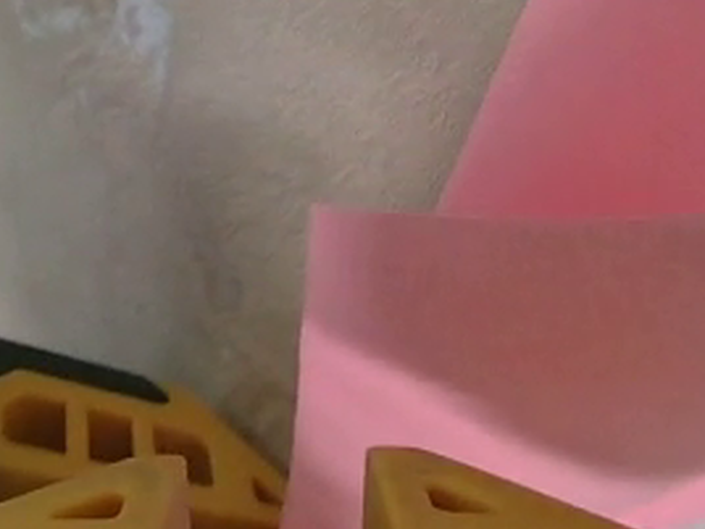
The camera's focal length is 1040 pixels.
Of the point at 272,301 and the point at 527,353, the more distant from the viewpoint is the point at 272,301.
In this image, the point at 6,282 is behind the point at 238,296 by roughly 4.5 centimeters.
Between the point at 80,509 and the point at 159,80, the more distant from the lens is the point at 159,80.
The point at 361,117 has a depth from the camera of 13.9 centimeters.
